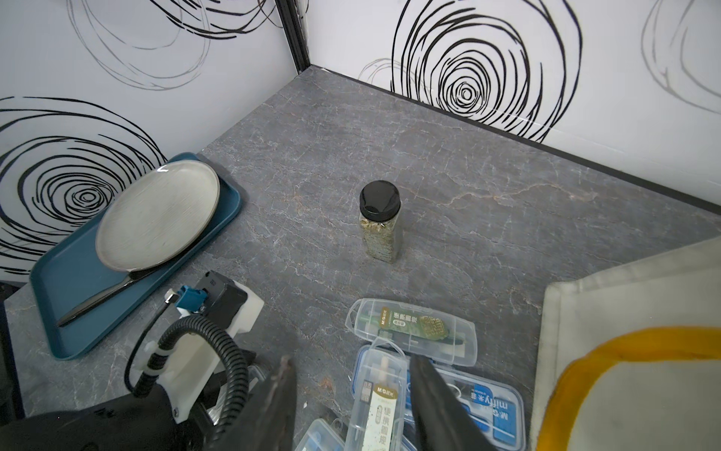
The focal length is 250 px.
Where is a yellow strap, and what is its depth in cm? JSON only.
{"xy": [574, 379], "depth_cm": 18.0}
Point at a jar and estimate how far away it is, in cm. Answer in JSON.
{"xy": [379, 218], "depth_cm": 25.5}
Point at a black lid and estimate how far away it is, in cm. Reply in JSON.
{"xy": [379, 194], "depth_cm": 25.9}
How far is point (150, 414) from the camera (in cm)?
17.1
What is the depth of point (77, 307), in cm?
36.0
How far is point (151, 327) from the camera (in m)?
0.337
